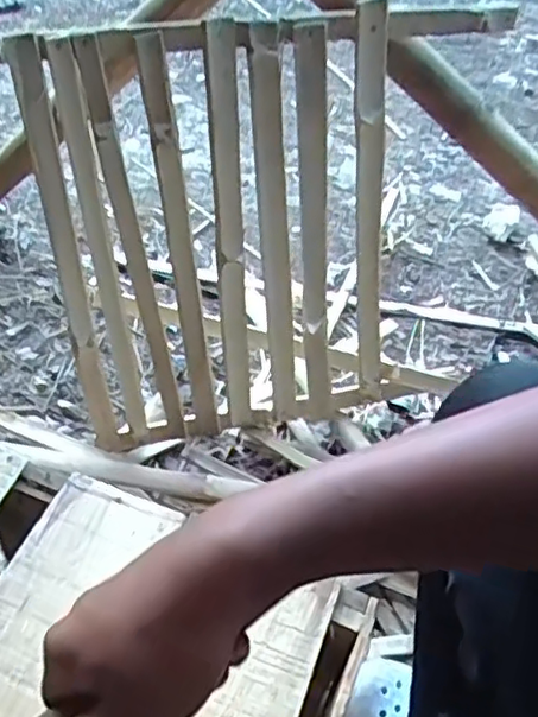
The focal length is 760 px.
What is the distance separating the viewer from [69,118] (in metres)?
0.751

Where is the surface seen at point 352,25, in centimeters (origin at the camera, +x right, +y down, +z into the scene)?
(7.5, -30.2, 71.7)

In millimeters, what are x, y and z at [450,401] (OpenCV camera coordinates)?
(119, 29, 505)

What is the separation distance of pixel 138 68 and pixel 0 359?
0.532 metres

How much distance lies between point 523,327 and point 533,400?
3.037 feet

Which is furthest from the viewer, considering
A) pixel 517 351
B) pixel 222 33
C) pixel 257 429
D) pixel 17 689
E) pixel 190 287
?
pixel 517 351

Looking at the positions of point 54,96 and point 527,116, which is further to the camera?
point 527,116

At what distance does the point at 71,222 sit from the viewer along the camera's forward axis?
808 mm

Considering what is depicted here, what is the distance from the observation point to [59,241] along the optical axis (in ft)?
2.704

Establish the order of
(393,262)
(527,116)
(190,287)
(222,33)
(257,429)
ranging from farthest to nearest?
(527,116), (393,262), (257,429), (190,287), (222,33)

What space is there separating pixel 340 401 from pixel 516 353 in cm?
36.0

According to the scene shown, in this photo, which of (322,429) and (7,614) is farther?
(322,429)

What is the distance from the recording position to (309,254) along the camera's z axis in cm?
87.7

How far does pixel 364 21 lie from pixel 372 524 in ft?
1.772

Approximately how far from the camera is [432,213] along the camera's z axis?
57.67 inches

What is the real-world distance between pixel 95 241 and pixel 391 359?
54.5 centimetres

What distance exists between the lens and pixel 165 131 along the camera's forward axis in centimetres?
77.1

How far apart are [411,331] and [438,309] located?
0.077 meters

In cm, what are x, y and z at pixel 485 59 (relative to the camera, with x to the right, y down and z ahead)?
(50.7, -70.0, 186.9)

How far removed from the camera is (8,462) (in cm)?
53.9

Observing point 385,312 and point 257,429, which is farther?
point 385,312

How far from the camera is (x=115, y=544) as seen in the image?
1.667 feet

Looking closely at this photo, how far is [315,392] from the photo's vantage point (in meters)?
0.987
